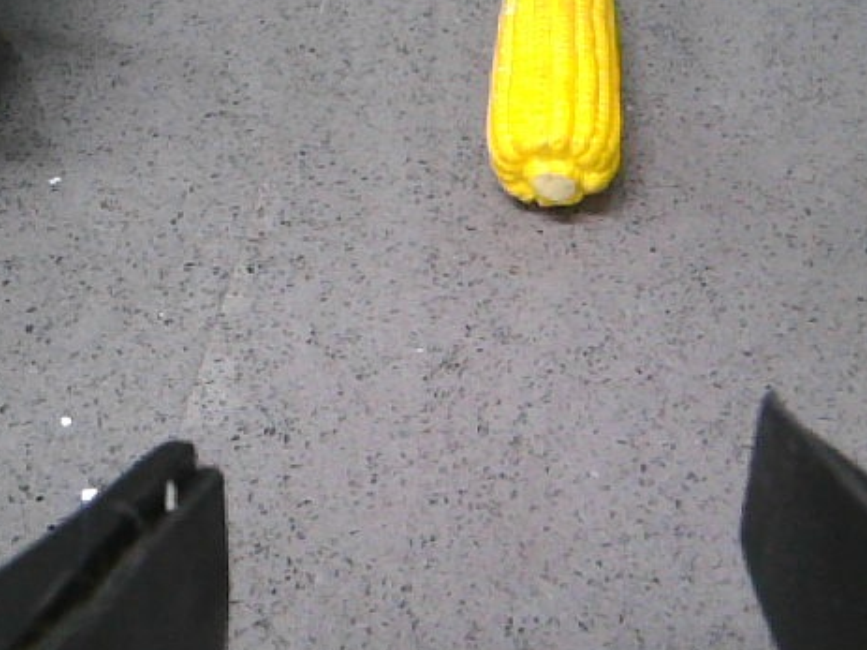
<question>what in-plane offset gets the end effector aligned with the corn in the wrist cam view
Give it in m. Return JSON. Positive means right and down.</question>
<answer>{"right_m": 0.031, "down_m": -0.006}</answer>
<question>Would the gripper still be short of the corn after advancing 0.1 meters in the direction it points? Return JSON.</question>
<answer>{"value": true}</answer>
